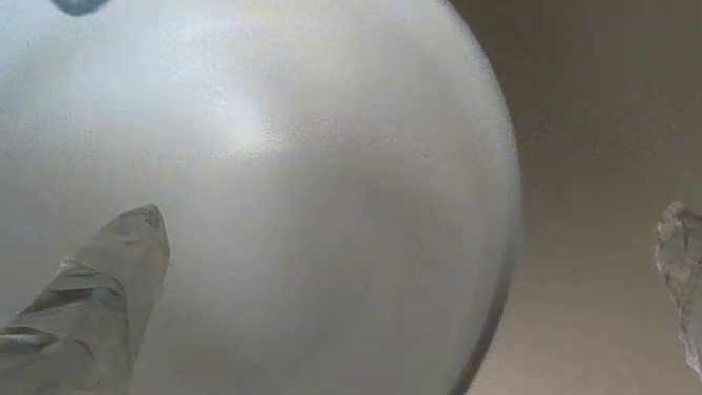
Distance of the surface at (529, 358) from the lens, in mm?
Estimated at 170 millimeters.
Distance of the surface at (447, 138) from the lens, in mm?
Estimated at 145 millimeters.
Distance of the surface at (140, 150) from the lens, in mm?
Estimated at 167 millimeters.
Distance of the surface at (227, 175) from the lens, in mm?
Estimated at 178 millimeters.
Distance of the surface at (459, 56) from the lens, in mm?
Estimated at 136 millimeters.
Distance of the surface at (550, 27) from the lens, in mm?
Estimated at 197 millimeters.
